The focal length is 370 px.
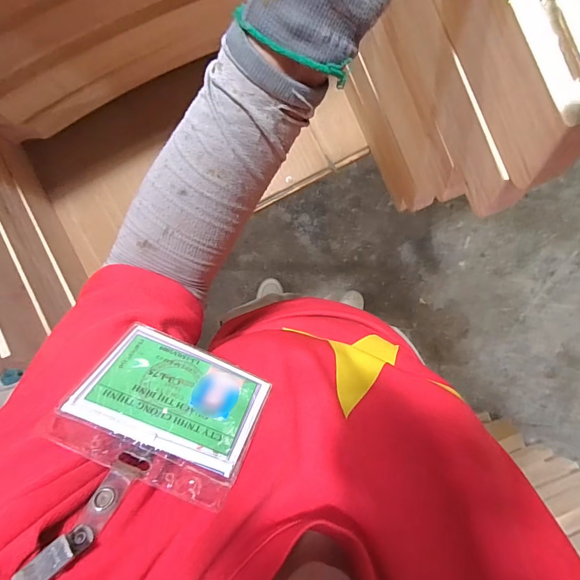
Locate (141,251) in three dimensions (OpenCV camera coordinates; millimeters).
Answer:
(-104, -27, 260)

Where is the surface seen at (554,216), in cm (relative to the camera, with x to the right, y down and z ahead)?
(98.7, -27.5, 132.8)

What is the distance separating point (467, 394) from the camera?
1405 millimetres

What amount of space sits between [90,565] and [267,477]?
84 mm

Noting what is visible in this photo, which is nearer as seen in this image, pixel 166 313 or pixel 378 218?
pixel 166 313

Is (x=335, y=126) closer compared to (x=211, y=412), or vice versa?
(x=211, y=412)

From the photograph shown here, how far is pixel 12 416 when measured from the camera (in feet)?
0.64

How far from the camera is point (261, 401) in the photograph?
22.8cm

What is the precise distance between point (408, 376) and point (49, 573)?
0.741ft

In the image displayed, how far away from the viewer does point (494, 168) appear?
24.3 cm

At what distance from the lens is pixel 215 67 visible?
0.670 ft

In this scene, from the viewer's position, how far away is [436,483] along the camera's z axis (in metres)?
0.20

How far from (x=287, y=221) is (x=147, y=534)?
123.1 centimetres

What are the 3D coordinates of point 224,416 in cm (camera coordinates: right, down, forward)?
(-3.8, 7.4, 21.3)

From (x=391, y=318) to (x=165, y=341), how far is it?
4.068 feet

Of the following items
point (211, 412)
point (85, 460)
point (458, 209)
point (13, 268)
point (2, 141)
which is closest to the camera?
point (85, 460)

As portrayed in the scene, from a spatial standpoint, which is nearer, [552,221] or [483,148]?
[483,148]

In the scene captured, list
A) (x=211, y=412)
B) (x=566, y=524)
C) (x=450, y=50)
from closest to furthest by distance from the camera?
(x=211, y=412), (x=450, y=50), (x=566, y=524)

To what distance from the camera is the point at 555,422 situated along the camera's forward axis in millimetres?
1386

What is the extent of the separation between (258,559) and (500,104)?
0.28 metres

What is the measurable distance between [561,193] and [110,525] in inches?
64.09

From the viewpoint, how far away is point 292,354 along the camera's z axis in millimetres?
254

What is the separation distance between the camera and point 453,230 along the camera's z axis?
1360 millimetres
